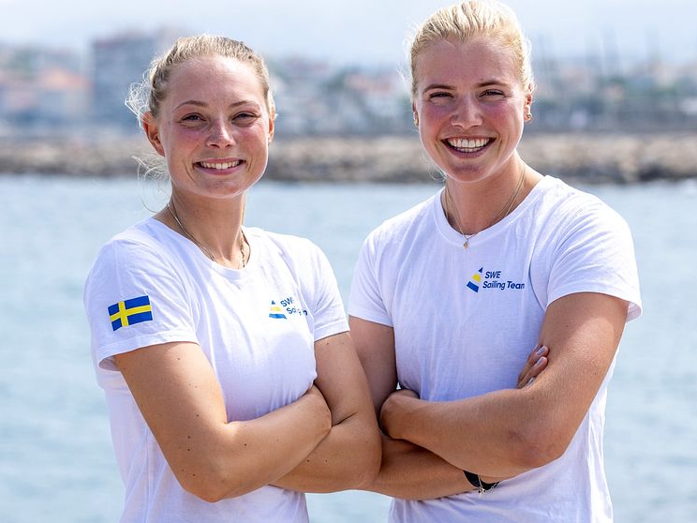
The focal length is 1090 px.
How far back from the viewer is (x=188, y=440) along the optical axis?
2179 millimetres

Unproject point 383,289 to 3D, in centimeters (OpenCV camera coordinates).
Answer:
(9, 7, 270)

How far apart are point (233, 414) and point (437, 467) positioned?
50 cm

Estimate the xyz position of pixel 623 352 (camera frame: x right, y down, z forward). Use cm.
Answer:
(321, 107, 1275)

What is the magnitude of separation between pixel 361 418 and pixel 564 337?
516 millimetres

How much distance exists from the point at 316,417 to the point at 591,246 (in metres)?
0.71

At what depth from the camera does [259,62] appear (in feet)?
8.21

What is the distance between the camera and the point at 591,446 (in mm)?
2427

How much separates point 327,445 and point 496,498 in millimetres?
396

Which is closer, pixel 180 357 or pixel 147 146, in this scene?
pixel 180 357

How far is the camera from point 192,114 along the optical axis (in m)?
2.39

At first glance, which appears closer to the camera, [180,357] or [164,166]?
[180,357]

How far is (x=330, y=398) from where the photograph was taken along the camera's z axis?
8.25 ft

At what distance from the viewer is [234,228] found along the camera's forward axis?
96.4 inches

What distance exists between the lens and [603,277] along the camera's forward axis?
234cm

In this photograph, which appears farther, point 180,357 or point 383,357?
point 383,357

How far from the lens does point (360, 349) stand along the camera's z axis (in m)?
2.70

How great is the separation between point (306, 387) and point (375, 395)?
0.86 ft

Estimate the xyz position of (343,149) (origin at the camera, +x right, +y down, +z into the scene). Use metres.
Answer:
(-0.23, -5.10, 49.88)

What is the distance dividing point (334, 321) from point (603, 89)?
3139 inches

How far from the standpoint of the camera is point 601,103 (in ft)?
248
